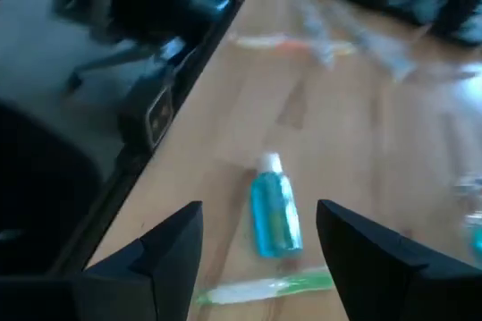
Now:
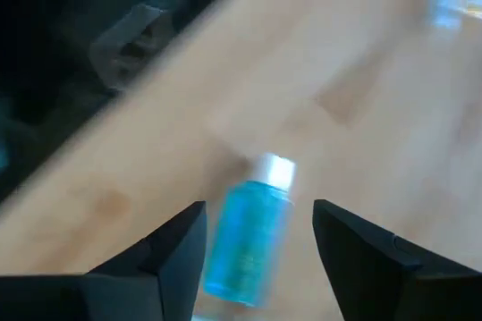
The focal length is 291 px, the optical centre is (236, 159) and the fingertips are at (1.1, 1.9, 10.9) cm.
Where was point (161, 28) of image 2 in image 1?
[167, 100]
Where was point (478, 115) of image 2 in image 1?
[377, 105]
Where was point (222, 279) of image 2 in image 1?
[268, 247]
